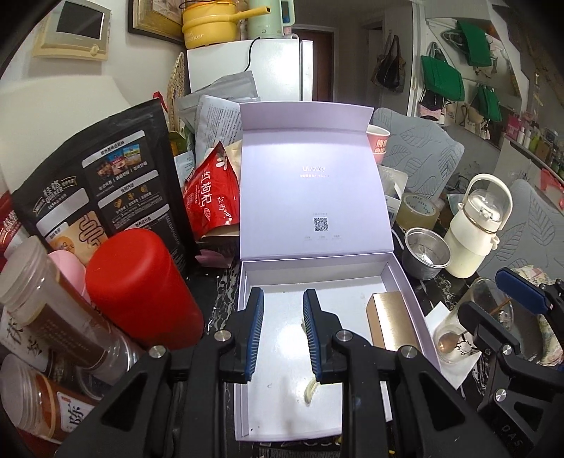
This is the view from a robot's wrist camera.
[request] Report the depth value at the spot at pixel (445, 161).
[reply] It's roughly 426 mm from the lens.
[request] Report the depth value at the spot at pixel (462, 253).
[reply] It's roughly 272 mm from the lens.
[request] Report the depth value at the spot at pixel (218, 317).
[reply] It's roughly 284 mm from the lens.
